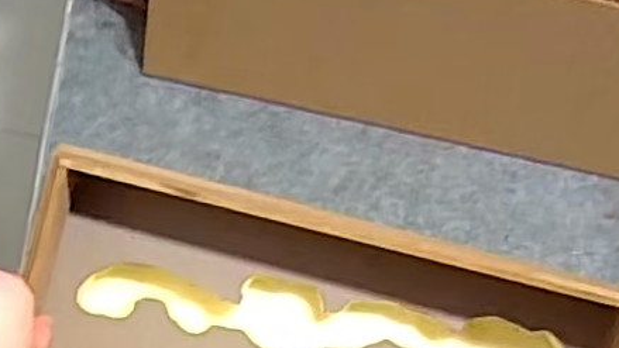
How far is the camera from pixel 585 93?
0.677 m

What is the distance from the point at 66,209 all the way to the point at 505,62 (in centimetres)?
34.5

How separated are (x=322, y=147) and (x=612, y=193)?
245mm

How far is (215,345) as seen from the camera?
24.82 inches

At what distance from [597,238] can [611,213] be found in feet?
0.079

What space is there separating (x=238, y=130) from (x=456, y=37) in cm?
18.2

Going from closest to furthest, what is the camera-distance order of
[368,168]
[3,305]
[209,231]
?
1. [3,305]
2. [209,231]
3. [368,168]

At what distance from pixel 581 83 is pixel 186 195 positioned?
0.320 m

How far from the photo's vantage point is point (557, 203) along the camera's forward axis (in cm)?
70.8

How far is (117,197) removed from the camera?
2.002 ft

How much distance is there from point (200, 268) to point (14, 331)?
157mm

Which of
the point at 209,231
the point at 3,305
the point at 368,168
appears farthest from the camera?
the point at 368,168

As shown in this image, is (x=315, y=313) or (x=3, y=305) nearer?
(x=3, y=305)

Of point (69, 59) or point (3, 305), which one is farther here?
point (69, 59)

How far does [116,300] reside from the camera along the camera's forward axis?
2.045 ft

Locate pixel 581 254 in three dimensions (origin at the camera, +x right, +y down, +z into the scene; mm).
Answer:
(227, 67, 709)

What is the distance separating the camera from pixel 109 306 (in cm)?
62.0

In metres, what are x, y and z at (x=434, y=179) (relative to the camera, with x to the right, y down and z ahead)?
(0.103, 0.005, 0.701)

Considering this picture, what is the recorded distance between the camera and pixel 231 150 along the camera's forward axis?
685 mm

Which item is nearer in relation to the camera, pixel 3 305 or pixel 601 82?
pixel 3 305

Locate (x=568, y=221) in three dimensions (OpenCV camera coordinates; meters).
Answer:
(0.215, 0.040, 0.708)

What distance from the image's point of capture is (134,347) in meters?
0.620

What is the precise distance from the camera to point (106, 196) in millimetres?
609
